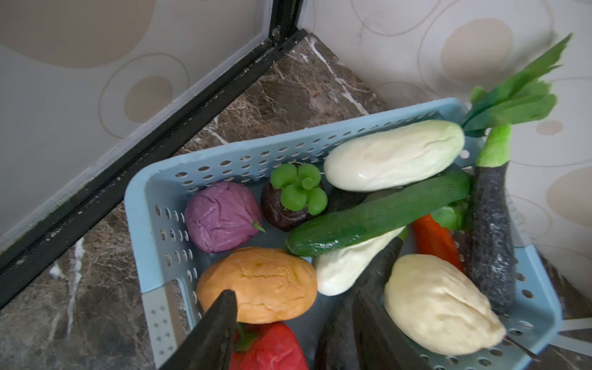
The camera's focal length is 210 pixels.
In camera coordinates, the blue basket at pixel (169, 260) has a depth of 0.13 metres.
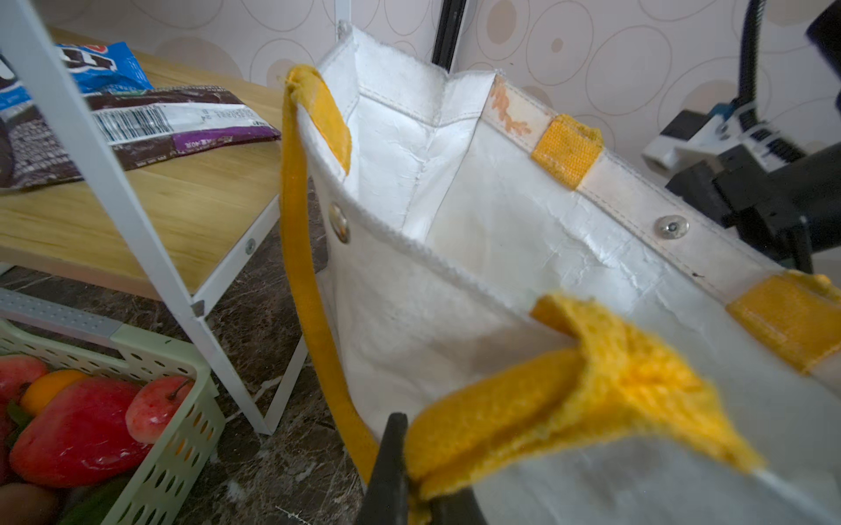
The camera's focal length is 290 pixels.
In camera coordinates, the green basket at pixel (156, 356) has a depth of 0.18 metres.
